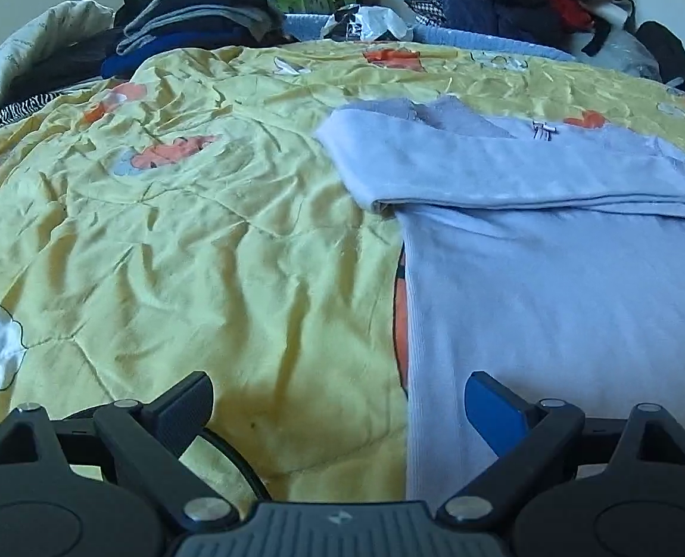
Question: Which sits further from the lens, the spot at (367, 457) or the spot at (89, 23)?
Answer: The spot at (89, 23)

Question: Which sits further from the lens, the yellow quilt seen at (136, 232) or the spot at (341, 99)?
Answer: The spot at (341, 99)

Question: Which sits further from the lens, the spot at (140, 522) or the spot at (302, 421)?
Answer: The spot at (302, 421)

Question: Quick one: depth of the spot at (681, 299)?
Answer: 192 mm

